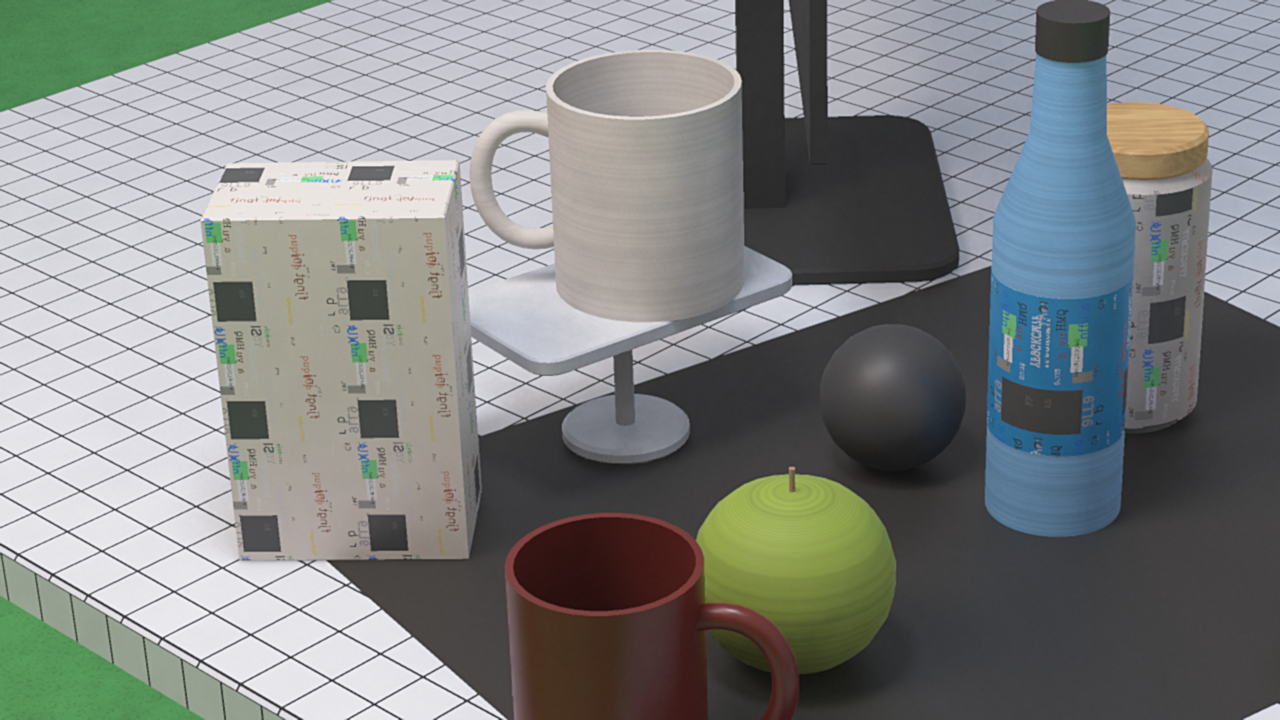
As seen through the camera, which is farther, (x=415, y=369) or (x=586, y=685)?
(x=415, y=369)

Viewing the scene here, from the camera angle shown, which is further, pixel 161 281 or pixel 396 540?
pixel 161 281

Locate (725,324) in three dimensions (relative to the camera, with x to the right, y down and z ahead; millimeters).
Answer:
(44, -18, 1372)

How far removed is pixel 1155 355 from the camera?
1.228m

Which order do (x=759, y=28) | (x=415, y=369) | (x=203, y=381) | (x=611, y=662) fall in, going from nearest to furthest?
(x=611, y=662), (x=415, y=369), (x=203, y=381), (x=759, y=28)

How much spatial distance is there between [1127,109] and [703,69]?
0.196 m

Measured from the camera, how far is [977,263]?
1429 mm

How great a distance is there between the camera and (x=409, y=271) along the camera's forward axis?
110.7 centimetres

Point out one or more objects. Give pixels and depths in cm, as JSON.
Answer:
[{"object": "ball", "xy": [892, 397], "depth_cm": 118.7}, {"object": "monitor", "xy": [864, 179], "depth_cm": 151.2}]

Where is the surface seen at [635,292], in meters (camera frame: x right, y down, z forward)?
(-0.002, -0.030, 1.191)

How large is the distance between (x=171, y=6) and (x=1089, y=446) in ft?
10.977

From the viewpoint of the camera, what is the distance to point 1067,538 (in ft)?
3.833

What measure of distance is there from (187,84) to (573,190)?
598mm

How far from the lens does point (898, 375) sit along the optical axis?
118.9cm

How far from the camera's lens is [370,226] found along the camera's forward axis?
109.8 cm

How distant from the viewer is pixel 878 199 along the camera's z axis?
58.49 inches

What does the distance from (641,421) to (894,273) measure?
21.0 centimetres

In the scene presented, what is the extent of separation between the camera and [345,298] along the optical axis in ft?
3.653
